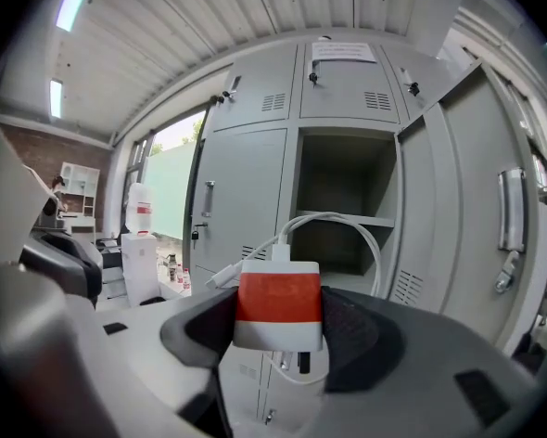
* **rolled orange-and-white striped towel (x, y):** not visible
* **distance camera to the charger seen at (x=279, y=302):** 8 cm
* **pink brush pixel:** pink brush not visible
